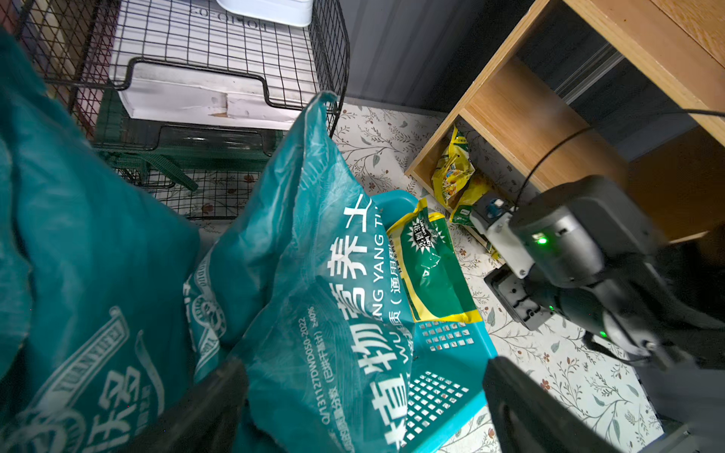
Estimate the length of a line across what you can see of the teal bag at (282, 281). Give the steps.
Actual size ≈ 13.9 cm
Edge pixels: (185, 295), (395, 267)
Size in the image = √((395 - 185)² + (295 - 267)²) = 212 px
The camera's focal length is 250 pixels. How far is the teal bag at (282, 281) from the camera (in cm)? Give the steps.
Distance = focal length · actual size / size in the image = 250 · 13.9 / 212 = 16.4 cm
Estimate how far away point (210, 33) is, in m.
0.237
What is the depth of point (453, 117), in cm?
38.6
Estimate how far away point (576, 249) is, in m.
0.188
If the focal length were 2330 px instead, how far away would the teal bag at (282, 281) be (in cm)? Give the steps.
Distance = focal length · actual size / size in the image = 2330 · 13.9 / 212 = 152.8 cm
